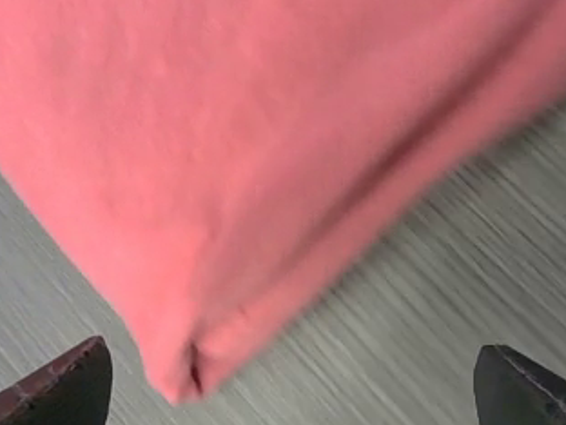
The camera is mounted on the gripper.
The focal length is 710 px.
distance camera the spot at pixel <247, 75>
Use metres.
Roughly 0.175 meters
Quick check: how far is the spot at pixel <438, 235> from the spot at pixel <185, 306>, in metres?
Roughly 0.069 meters
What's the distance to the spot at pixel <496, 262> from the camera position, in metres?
Roughly 0.178 meters
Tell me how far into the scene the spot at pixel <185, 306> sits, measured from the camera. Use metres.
Roughly 0.191 meters
